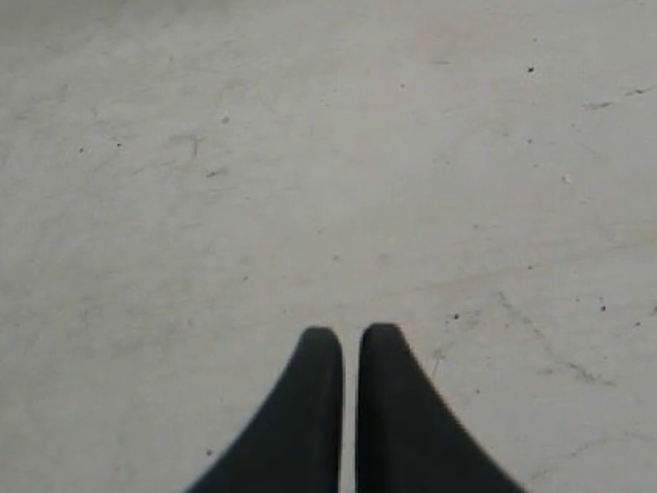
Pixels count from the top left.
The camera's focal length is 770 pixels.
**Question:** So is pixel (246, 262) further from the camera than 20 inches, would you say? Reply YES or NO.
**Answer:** NO.

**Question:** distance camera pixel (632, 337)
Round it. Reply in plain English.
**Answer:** The camera sees pixel (632, 337) at a depth of 10 inches.

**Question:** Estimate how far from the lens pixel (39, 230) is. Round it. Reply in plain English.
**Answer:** From where the picture was taken, pixel (39, 230) is about 15 inches away.

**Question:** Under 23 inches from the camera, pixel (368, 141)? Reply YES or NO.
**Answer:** YES.

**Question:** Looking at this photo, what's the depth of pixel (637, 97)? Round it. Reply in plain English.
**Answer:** Looking through the camera, pixel (637, 97) is about 12 inches away.

